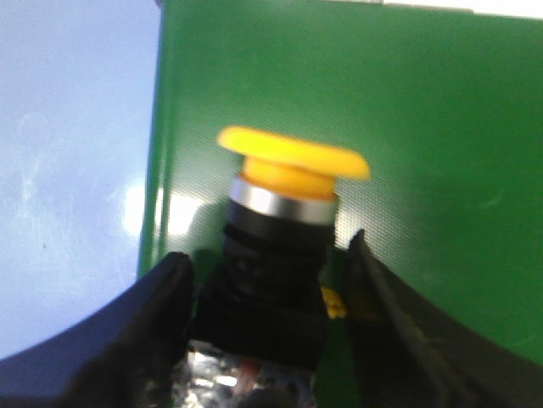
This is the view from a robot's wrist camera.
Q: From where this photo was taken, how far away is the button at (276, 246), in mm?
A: 103 mm
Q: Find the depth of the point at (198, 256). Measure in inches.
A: 5.5 in
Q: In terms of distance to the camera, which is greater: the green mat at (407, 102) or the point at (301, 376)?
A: the green mat at (407, 102)
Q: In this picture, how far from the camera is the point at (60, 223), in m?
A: 0.160 m
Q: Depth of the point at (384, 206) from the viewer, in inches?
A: 5.6 in
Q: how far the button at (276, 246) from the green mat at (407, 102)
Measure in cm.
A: 7.7 cm
